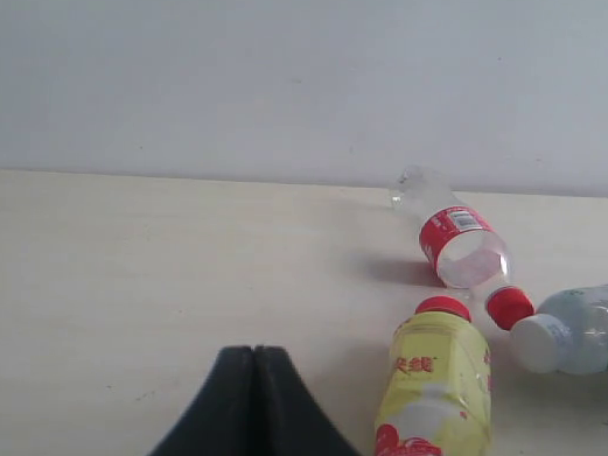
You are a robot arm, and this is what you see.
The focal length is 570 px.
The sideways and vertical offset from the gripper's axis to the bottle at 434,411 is 9.6 cm right and 12.5 cm down.
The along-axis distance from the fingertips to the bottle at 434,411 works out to 15.7 cm.
